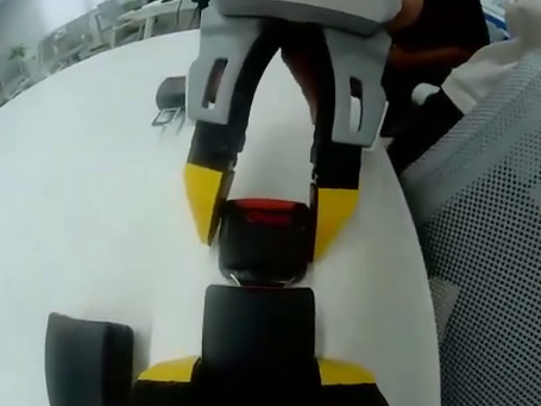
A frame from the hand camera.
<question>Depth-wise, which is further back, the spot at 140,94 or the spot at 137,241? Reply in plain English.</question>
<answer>In this photo, of the spot at 140,94 and the spot at 137,241, the more distant one is the spot at 140,94.</answer>
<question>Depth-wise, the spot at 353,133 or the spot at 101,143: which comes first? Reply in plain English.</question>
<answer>Looking at the spot at 353,133 and the spot at 101,143, what sits nearer the lens is the spot at 353,133.</answer>
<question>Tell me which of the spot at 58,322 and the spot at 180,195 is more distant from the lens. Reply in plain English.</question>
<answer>Between the spot at 58,322 and the spot at 180,195, the more distant from the lens is the spot at 180,195.</answer>
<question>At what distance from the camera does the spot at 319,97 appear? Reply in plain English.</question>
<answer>The spot at 319,97 has a depth from the camera of 12.4 cm.</answer>
